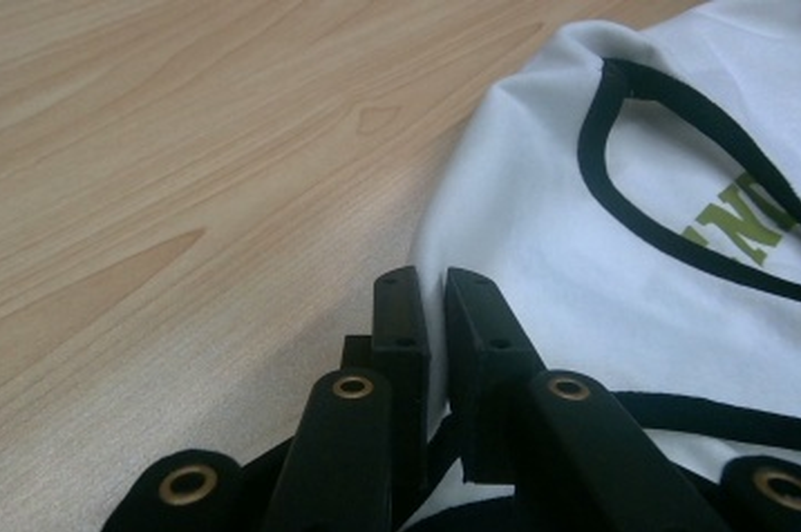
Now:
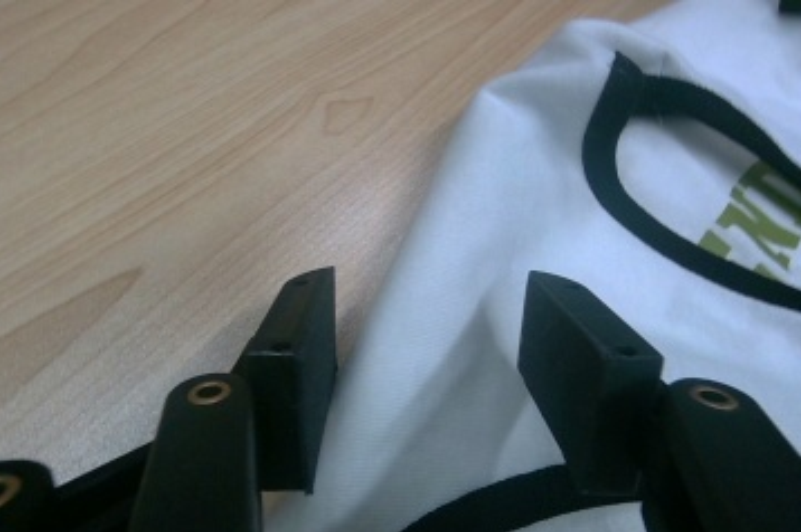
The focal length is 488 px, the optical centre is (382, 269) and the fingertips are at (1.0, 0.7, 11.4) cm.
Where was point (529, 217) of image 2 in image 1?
[526, 205]
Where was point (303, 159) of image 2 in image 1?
[338, 153]
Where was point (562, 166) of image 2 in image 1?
[558, 160]
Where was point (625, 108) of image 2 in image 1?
[615, 103]
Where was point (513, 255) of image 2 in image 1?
[511, 237]
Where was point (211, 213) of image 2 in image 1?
[261, 190]
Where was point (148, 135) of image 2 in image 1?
[216, 129]
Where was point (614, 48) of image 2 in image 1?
[604, 45]
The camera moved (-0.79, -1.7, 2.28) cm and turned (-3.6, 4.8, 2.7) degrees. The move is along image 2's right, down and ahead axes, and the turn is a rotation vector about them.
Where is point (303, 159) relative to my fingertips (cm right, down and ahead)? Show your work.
Same point in image 1: (338, 153)
Lens distortion: small
Corrected for the turn = (338, 153) rotated by (3.6, -4.8, -2.7) degrees = (289, 122)
Shift in y = 122 - 159 = -37 px
Pixels from centre = 122 - 269 = -147 px
Depth = (focal length * move down - pixels from centre * move ahead) / shift = (488 * (-1.7) - (-147) * 2.28) / (-37) = (-829.6 - (-335.16)) / (-37) = -494.44 / (-37) = 13.4 cm
Right of the camera = (x - centre x) * depth / focal length = (303 - 382) * 13.4 / 488 = -2.2 cm
Down from the camera = (y - centre y) * depth / focal length = (159 - 269) * 13.4 / 488 = -3.0 cm
From the fingertips = (right, down, depth) - fingertips = (-2.2, -3.0, 13.4) - (1.0, 0.7, 11.4) = (-3.2, -3.7, 2.0) cm
Between the fingers? no
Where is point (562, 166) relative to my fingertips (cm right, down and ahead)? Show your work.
Same point in image 1: (558, 160)
Lens distortion: small
Corrected for the turn = (558, 160) rotated by (3.6, -4.8, -2.7) degrees = (510, 123)
Shift in x = 510 - 562 = -52 px
Pixels from centre = 510 - 382 = 128 px
Depth = (focal length * move right - pixels from centre * move ahead) / shift = (488 * (-0.79) - 128 * 2.28) / (-52) = (-385.52 - 291.84) / (-52) = -677.36 / (-52) = 13.0 cm
Right of the camera = (x - centre x) * depth / focal length = (562 - 382) * 13.0 / 488 = 4.8 cm
Down from the camera = (y - centre y) * depth / focal length = (166 - 269) * 13.0 / 488 = -2.7 cm
From the fingertips = (right, down, depth) - fingertips = (4.8, -2.7, 13.0) - (1.0, 0.7, 11.4) = (3.8, -3.4, 1.6) cm
Between the fingers? no
